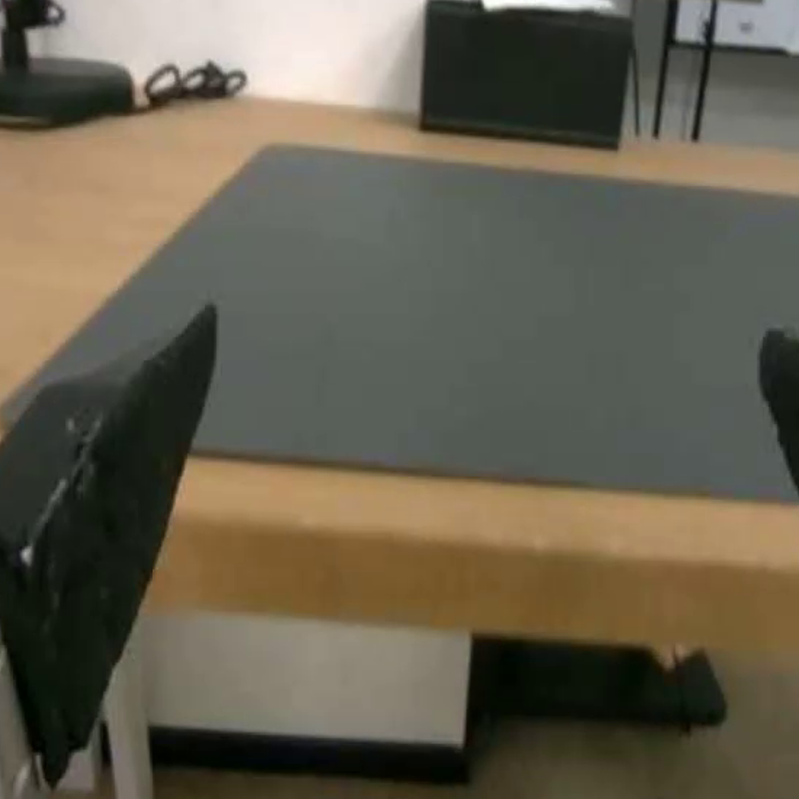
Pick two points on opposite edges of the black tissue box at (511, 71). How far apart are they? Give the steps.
True size ≈ 19.0 cm
Edges: (425, 63), (624, 82)
Size in the image = √((624 - 425)² + (82 - 63)²) = 200 px
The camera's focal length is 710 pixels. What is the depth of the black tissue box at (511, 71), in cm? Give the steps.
Distance from the camera = focal length × true size / size in the image = 710 × 19.0 / 200 = 67.5 cm
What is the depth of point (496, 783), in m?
1.048
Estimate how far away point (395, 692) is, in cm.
101.9
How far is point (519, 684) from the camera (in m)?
1.159
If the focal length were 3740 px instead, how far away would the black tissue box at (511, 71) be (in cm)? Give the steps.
Distance from the camera = focal length × true size / size in the image = 3740 × 19.0 / 200 = 355.3 cm
